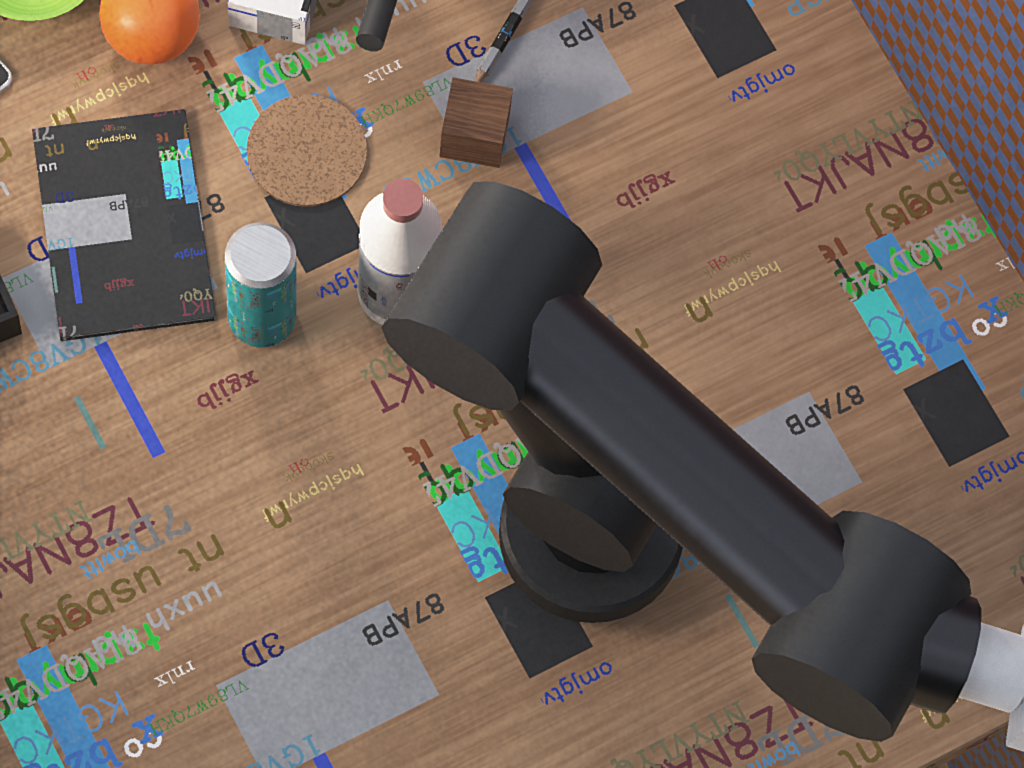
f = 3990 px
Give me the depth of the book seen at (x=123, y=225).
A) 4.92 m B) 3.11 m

B)

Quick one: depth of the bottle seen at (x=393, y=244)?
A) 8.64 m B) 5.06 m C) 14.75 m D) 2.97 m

D)

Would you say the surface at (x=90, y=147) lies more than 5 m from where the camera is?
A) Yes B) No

B)

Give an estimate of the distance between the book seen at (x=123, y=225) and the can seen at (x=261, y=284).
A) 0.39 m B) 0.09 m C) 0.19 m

C)

